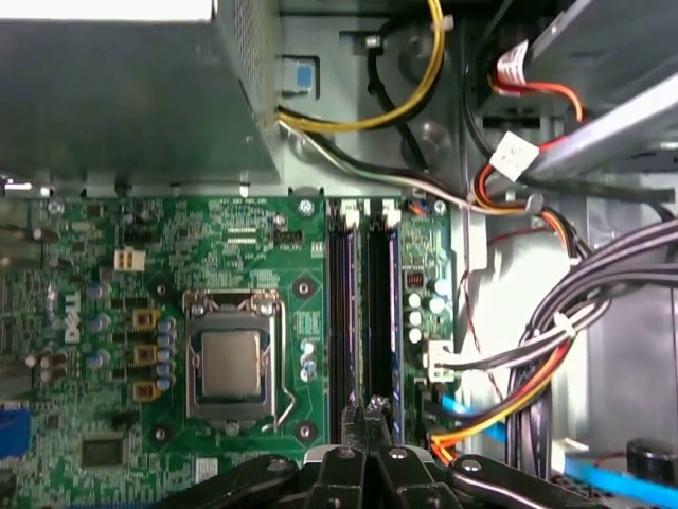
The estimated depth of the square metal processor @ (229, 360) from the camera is 0.22 metres.
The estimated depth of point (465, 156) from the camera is 0.24 metres.
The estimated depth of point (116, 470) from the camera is 0.22 metres.
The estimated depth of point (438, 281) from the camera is 0.22 metres.
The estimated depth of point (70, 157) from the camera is 0.18 metres.
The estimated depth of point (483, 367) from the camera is 0.19 metres.
